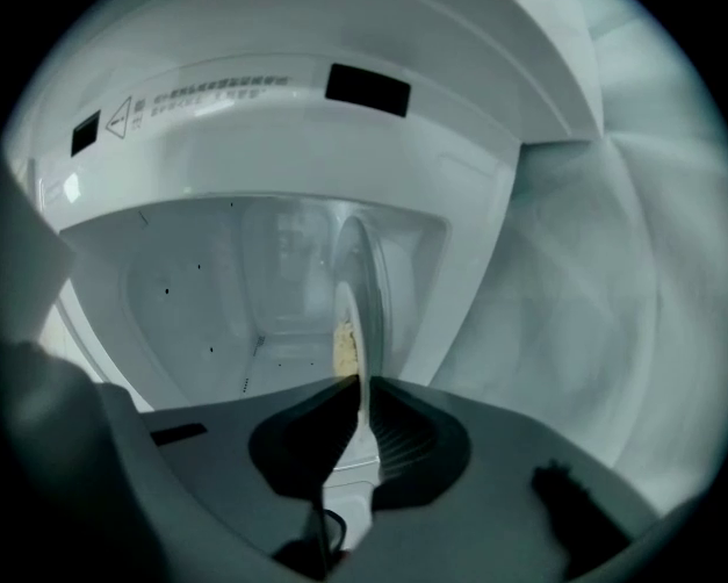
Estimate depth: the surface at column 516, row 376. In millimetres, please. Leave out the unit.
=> 63
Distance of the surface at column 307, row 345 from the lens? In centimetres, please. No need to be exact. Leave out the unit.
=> 36
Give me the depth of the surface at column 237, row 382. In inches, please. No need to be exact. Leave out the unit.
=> 8
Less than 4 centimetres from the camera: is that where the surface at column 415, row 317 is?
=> no
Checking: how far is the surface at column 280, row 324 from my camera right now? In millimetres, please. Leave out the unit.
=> 357
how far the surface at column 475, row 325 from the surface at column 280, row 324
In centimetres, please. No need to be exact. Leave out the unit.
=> 37
